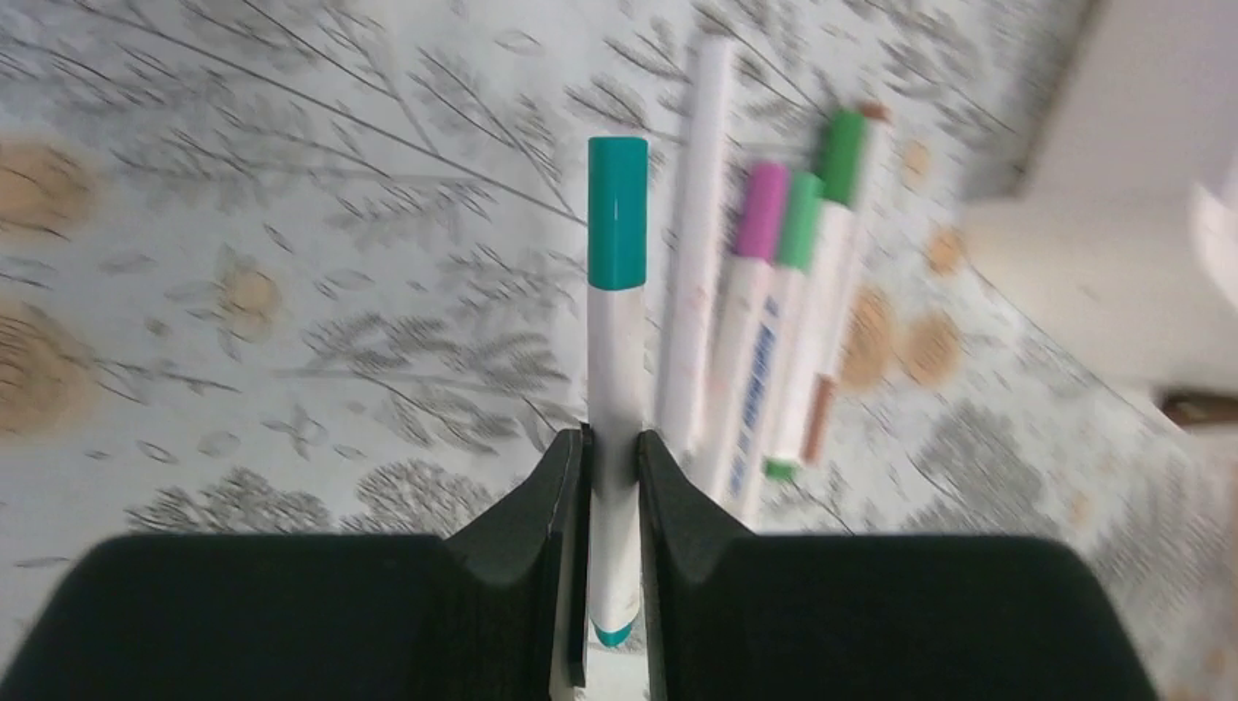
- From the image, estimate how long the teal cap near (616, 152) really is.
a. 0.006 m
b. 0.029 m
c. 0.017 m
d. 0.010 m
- b
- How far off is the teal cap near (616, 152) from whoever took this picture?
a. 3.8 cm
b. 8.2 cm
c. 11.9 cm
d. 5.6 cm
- c
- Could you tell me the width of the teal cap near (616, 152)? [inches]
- 0.4 in
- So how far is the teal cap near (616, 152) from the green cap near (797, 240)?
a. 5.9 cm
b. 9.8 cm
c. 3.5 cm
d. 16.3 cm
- b
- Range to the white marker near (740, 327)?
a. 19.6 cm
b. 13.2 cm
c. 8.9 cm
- a
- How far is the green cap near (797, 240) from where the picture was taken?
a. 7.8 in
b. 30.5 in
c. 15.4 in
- a
